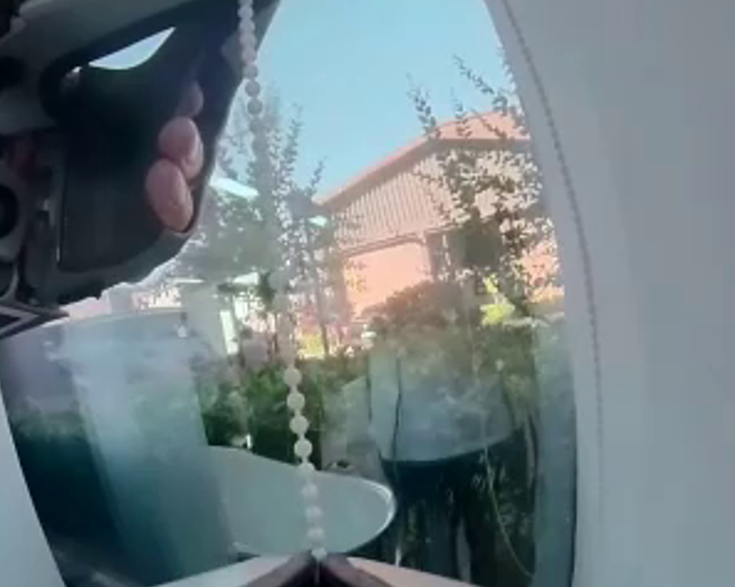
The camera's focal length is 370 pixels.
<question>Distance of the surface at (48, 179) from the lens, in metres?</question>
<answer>0.100 m</answer>
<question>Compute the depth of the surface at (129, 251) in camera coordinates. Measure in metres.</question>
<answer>0.119 m</answer>
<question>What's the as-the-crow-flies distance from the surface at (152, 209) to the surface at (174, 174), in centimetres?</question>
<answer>1.5 cm</answer>
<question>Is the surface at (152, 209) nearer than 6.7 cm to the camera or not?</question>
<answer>no</answer>
